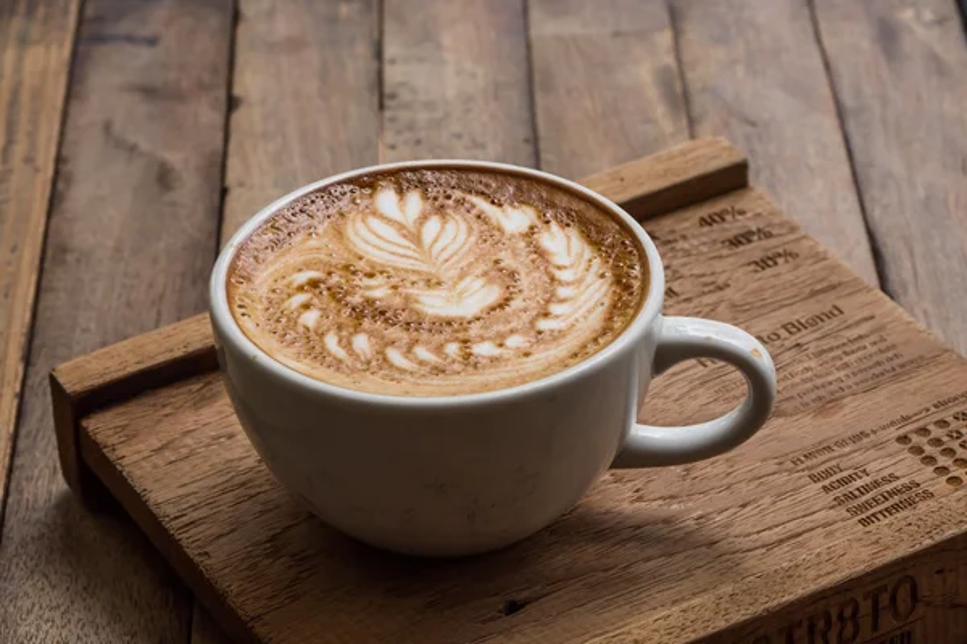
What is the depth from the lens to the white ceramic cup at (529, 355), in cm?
56.0
